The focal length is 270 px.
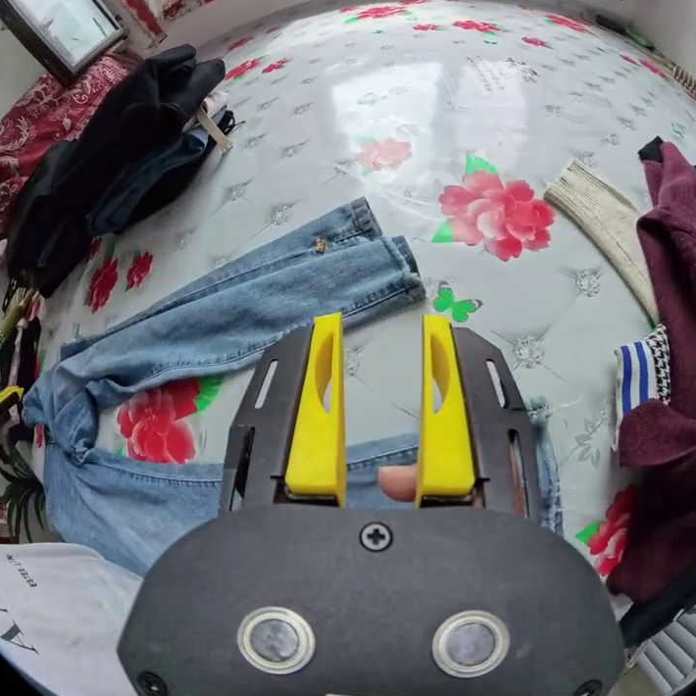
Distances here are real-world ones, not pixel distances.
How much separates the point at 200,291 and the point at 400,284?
274mm

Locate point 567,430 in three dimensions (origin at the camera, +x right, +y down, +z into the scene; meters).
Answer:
(0.218, 0.089, 0.216)

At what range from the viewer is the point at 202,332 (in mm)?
335

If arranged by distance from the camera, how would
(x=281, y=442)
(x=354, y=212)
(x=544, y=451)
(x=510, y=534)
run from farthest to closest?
(x=354, y=212)
(x=544, y=451)
(x=281, y=442)
(x=510, y=534)

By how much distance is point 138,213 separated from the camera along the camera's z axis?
444 millimetres

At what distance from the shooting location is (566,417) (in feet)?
0.719

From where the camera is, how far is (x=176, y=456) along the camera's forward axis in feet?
1.046

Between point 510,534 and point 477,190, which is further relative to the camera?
point 477,190

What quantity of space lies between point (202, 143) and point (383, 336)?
0.459 m

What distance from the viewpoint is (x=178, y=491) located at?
300 mm

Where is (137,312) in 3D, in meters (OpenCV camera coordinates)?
(-0.371, -0.054, 0.401)

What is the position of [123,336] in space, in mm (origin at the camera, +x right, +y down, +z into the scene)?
(-369, -10, 366)

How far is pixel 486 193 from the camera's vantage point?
0.285 m

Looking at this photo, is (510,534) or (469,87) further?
(469,87)

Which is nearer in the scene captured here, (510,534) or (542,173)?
(510,534)

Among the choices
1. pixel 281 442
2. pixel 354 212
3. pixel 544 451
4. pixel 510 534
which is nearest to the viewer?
pixel 510 534

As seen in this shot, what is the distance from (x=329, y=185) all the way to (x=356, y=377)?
0.268 meters

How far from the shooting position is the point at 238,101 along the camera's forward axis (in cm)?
48.9

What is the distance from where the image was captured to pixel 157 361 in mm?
327

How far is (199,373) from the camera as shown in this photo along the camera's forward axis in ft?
1.038

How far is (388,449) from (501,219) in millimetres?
293

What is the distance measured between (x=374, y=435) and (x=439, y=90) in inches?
22.67

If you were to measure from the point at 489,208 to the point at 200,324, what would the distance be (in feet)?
1.308
